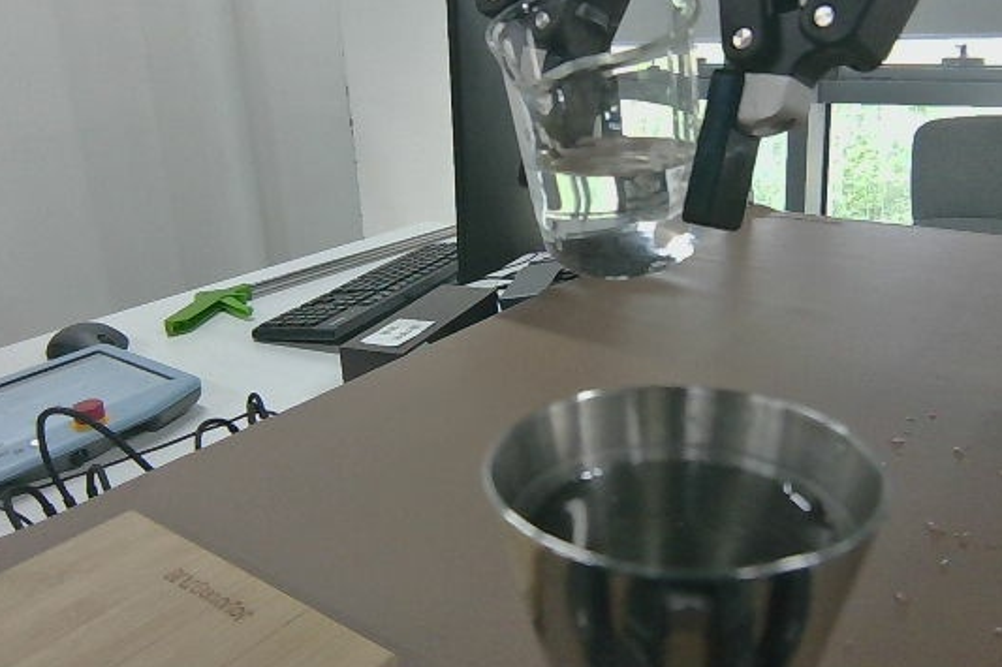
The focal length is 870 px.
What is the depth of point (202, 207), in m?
2.610
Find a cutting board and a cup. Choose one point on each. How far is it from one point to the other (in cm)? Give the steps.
Cutting board: at (121, 622), depth ≈ 44.5 cm
Cup: at (596, 61), depth ≈ 22.5 cm
Offset in the image plane ≈ 33.6 cm
Depth offset = 44.5 - 22.5 = 22.0 cm
Straight-line distance = √(offset in the image plane² + depth offset²) = √(33.6² + 22.0²) = 40.2 cm
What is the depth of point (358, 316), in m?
1.160
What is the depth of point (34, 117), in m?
2.323
